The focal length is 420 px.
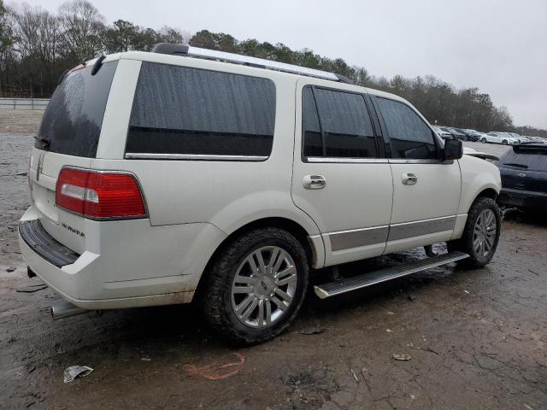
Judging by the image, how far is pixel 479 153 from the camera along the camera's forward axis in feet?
18.2

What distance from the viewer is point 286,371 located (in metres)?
2.77

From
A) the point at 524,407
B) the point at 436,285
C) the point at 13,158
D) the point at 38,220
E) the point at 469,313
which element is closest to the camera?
the point at 524,407

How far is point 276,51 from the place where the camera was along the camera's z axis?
6831cm

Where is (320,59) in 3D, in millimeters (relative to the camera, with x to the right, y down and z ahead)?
(8783, -26983, 78250)

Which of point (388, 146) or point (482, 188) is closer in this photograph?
point (388, 146)

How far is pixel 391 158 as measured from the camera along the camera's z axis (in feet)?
12.6

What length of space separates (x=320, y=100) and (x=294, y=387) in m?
2.15

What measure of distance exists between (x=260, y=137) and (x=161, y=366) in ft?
5.52

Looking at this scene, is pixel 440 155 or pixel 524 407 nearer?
pixel 524 407

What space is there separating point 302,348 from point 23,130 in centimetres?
2323

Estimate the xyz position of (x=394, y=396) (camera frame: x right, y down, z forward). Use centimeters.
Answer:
(74, 117, 257)

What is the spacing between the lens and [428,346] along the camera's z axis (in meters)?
3.20

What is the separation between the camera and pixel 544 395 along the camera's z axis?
2.65 metres

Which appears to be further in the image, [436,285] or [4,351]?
[436,285]

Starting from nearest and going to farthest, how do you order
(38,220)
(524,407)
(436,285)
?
1. (524,407)
2. (38,220)
3. (436,285)

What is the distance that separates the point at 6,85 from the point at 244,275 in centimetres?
7450

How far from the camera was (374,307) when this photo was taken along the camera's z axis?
3.91 metres

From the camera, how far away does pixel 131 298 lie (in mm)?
2531

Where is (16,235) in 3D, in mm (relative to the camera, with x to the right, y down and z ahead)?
(-3340, 395, 5496)

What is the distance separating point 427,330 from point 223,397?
1.84m

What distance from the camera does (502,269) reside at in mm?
5215

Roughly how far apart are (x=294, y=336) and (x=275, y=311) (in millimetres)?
271
